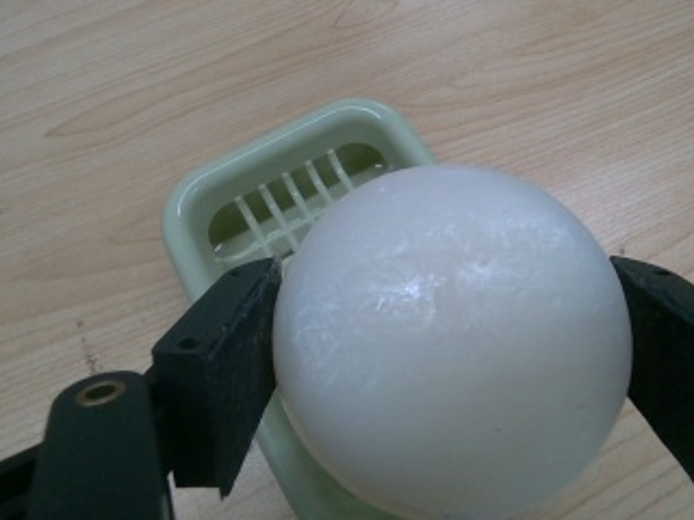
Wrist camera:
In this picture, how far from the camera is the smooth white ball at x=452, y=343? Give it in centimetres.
6.9 centimetres.
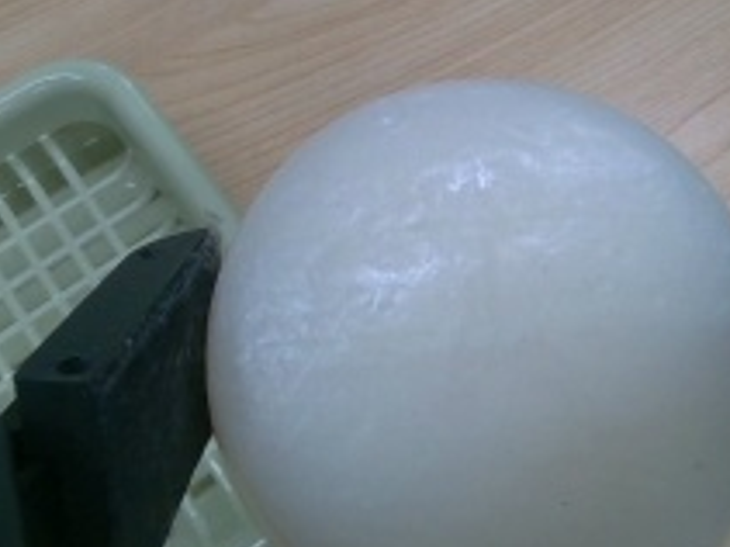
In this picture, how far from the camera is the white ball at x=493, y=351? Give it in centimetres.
7.0 centimetres.
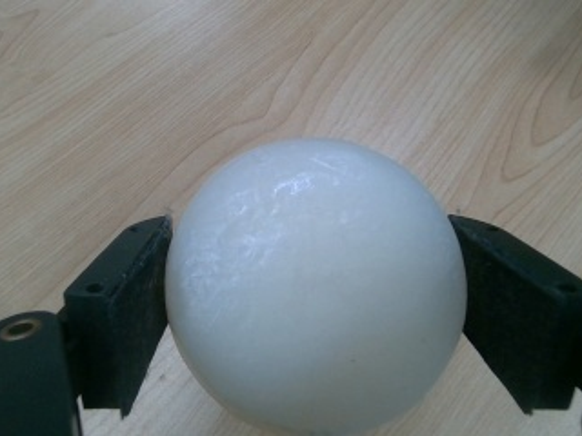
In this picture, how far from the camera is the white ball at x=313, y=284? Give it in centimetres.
7.1 centimetres.
